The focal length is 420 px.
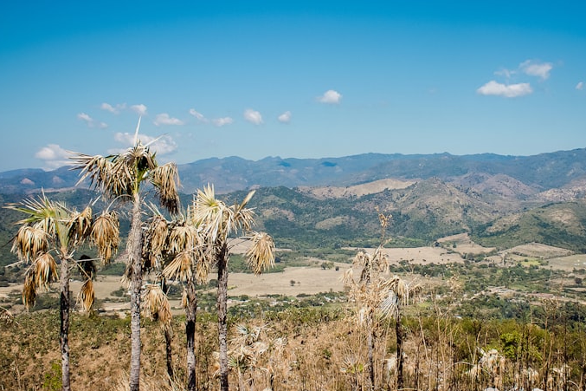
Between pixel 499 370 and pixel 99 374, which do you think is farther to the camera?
pixel 99 374

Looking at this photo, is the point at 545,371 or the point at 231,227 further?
the point at 545,371

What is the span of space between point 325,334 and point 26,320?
30.7 m

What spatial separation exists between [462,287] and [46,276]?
12.5 metres

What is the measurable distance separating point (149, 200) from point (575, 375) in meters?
21.0

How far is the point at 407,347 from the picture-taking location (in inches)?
979

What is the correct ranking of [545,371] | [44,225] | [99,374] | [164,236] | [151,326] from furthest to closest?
[151,326] → [99,374] → [545,371] → [164,236] → [44,225]

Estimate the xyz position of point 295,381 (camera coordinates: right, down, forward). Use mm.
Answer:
(200, 8200, 19036)

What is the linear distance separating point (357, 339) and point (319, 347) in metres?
4.93

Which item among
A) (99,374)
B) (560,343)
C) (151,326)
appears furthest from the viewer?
(151,326)

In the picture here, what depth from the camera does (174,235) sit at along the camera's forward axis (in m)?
14.2

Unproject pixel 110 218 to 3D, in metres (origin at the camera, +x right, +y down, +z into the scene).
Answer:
(-5.20, 0.65, 12.91)

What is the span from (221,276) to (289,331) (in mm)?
19546

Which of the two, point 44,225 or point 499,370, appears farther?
point 499,370

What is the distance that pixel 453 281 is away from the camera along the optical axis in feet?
45.6

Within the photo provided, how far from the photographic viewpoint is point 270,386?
17493 millimetres

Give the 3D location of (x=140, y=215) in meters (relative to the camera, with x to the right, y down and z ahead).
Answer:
(-4.45, 0.59, 13.17)

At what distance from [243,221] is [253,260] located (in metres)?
1.32

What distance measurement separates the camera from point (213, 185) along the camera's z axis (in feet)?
46.8

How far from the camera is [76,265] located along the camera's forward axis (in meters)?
12.6

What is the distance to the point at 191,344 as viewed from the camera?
1447 centimetres

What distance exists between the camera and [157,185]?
13645mm

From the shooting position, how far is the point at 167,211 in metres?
14.7
